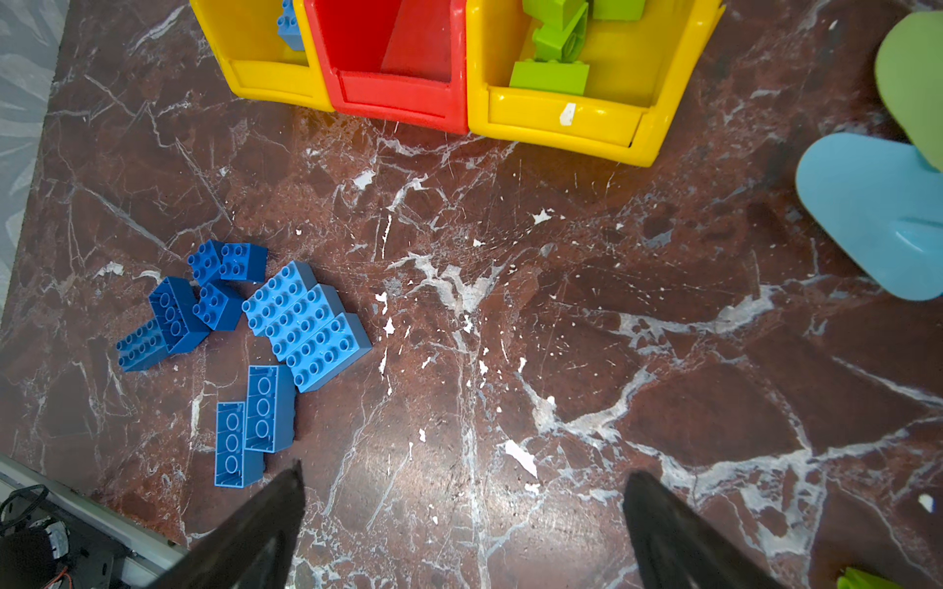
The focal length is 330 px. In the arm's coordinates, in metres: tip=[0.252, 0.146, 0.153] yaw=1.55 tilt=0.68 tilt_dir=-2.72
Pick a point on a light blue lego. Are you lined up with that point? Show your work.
Light blue lego: at (240, 465)
Where the gripper would land, going straight down: (525, 402)
Error right in the picture ≈ -0.236 m
Error up in the picture ≈ -0.055 m
Picture right, in the arm's axes = (cos(yaw), sin(yaw)) = (cos(1.55), sin(1.55)) = (0.021, 1.000)
Picture up, in the arm's axes = (-sin(yaw), cos(yaw)) = (-1.000, 0.021)
Move = error right · picture right + error up · picture up = -0.236 · (0.021, 1.000) + (-0.055) · (-1.000, 0.021) = (0.050, -0.237) m
Target = tip + move = (0.252, 0.146) + (0.050, -0.237) = (0.302, -0.091) m
Distance to move = √(0.050² + (-0.237)²) = 0.242 m
Lined up (within 0.02 m)? 0.242 ≥ 0.02, so no
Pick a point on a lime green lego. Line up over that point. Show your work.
Lime green lego: at (551, 76)
Where the gripper would land, going straight down: (525, 402)
Error right in the picture ≈ 0.029 m
Error up in the picture ≈ 0.195 m
Picture right, in the arm's axes = (cos(yaw), sin(yaw)) = (cos(1.55), sin(1.55)) = (0.021, 1.000)
Picture up, in the arm's axes = (-sin(yaw), cos(yaw)) = (-1.000, 0.021)
Move = error right · picture right + error up · picture up = 0.029 · (0.021, 1.000) + 0.195 · (-1.000, 0.021) = (-0.194, 0.033) m
Target = tip + move = (0.252, 0.146) + (-0.194, 0.033) = (0.058, 0.179) m
Distance to move = √((-0.194)² + 0.033²) = 0.197 m
Lined up already (within 0.02 m)? 0.197 ≥ 0.02, so no
